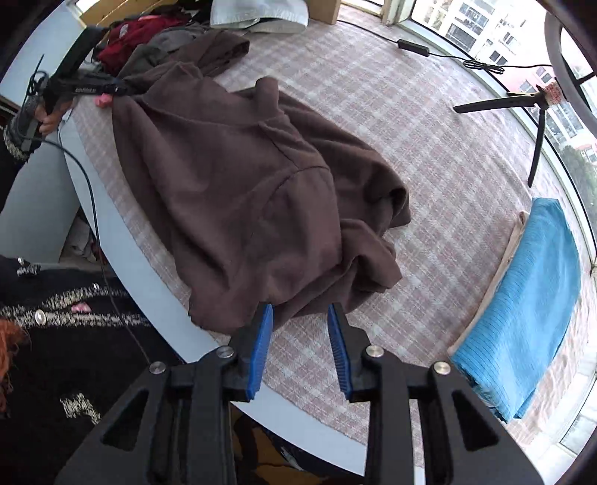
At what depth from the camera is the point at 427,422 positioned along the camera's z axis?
56 millimetres

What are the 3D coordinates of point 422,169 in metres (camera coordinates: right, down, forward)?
(0.170, -0.109, 0.268)

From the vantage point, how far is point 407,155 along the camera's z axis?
27.6 cm

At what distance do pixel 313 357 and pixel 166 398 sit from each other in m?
0.195

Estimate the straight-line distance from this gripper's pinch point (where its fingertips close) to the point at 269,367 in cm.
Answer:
14.8

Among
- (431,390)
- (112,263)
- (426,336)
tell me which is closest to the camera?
(431,390)

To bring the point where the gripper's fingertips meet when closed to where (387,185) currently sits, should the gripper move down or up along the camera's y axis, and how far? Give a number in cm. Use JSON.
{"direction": "up", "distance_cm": 10.3}

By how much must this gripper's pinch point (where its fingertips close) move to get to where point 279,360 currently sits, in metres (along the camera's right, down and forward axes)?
(-0.022, 0.089, 0.106)

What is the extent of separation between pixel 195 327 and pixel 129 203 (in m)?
0.252

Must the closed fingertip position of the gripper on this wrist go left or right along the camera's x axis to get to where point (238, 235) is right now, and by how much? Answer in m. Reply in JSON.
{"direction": "left", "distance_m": 0.062}

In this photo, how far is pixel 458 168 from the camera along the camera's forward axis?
0.859 ft

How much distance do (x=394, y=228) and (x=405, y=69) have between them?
365mm

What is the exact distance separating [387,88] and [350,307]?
371 millimetres

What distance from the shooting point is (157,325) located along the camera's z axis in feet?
0.846

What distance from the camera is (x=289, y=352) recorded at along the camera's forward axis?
236mm

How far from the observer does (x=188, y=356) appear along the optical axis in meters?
0.245

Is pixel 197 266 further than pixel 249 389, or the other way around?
pixel 197 266

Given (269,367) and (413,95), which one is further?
(413,95)

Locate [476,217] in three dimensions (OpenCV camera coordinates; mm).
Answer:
(243, -42, 242)

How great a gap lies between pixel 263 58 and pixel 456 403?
56.9 centimetres

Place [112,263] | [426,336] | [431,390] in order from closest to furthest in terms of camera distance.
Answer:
[431,390], [426,336], [112,263]

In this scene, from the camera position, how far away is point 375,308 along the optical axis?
0.236m

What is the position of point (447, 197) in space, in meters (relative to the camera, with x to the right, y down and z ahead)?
(0.199, -0.067, 0.254)

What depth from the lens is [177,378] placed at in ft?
0.232

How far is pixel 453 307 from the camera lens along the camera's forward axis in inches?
8.73

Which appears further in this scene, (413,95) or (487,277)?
(413,95)

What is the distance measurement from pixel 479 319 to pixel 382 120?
12.13 inches
